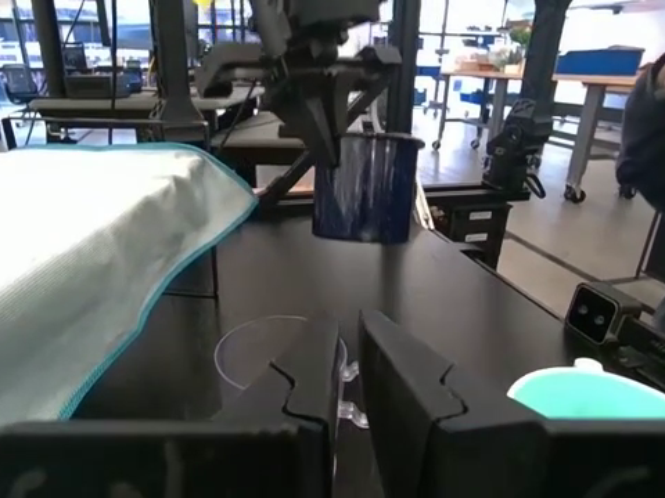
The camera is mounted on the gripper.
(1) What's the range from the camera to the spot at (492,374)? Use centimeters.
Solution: About 37.1 cm from the camera.
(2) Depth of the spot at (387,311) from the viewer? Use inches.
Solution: I'd say 18.1 in.
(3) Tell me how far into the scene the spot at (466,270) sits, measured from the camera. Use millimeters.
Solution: The camera is 564 mm from the spot at (466,270).
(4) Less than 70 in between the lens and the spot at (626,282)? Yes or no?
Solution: no
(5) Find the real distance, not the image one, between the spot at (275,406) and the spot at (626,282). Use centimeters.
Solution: Roughly 316.1 cm in a straight line.
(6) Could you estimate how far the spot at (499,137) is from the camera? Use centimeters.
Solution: I'd estimate 89.0 cm.
